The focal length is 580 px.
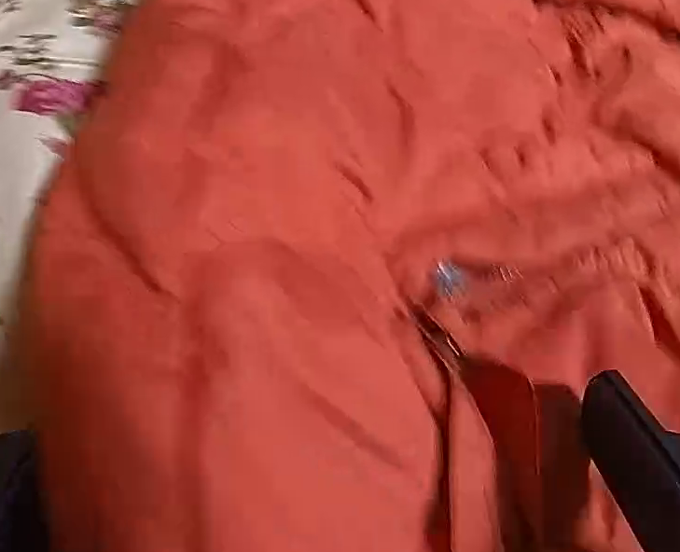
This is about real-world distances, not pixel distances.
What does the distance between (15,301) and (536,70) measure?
178 mm

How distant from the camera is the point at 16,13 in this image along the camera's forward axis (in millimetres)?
158

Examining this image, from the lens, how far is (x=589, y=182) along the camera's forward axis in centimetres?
16.6

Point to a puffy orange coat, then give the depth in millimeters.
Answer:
(442, 155), 150 millimeters

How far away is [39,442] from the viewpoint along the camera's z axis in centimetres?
8.5

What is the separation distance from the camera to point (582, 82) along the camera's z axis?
0.638 feet

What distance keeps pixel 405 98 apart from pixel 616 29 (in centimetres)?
13.6

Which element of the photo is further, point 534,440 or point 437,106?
point 437,106

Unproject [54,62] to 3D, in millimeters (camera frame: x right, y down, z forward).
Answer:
(-86, -62, 149)

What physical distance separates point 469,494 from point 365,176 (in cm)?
7.5

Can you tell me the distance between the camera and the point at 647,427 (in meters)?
0.09

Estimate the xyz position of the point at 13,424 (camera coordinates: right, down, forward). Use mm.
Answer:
(-66, 32, 102)

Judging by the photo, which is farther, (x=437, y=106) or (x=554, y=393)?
(x=437, y=106)

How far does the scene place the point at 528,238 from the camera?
143 mm

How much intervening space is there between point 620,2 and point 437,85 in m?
0.14

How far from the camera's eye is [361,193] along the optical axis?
0.431 feet

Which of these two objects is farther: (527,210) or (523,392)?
(527,210)

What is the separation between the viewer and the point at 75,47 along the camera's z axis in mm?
154
